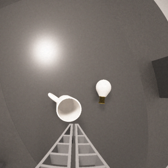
the mug seen at (x=66, y=107) depth (from camera): 33.5cm
true distance the mug seen at (x=66, y=107) to the bulb seen at (x=102, y=90): 14.2cm
the bulb seen at (x=102, y=90) depth from viewpoint: 32.6cm
farther of the surface at (x=6, y=102) and the surface at (x=163, y=102): the surface at (x=163, y=102)
z offset the surface at (x=131, y=24) from the surface at (x=123, y=35): 90.7cm
the surface at (x=143, y=114) vs the surface at (x=50, y=123) closest: the surface at (x=50, y=123)
the surface at (x=123, y=128) camera range: 40.4cm
